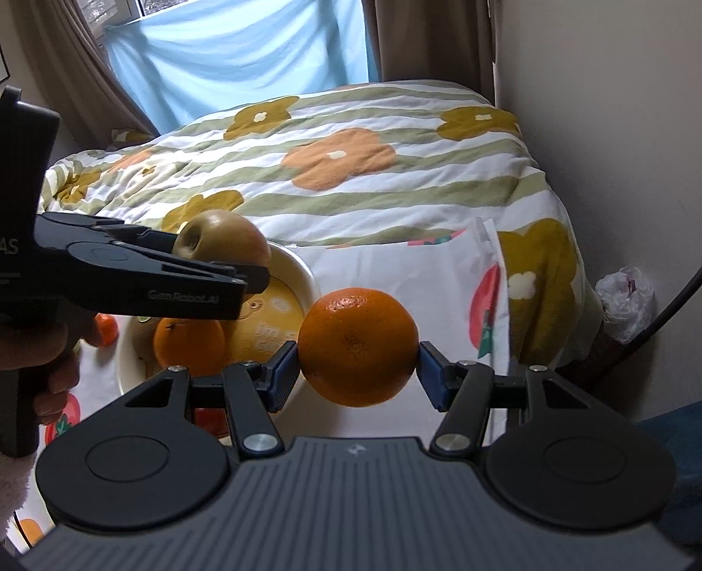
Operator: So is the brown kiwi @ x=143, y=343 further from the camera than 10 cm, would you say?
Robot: Yes
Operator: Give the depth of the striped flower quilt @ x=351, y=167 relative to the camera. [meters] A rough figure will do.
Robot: In camera coordinates, the striped flower quilt @ x=351, y=167 has a depth of 0.74 m.
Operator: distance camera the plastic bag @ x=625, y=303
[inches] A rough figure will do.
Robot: From the viewpoint of this photo, the plastic bag @ x=625, y=303 is 19 in away.
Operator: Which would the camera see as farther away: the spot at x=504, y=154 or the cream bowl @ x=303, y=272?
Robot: In terms of distance to the camera, between the spot at x=504, y=154 and the cream bowl @ x=303, y=272 the larger belongs to the spot at x=504, y=154.
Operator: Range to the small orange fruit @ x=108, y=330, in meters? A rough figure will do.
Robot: The small orange fruit @ x=108, y=330 is at a depth of 0.28 m.
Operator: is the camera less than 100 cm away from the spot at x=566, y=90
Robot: Yes
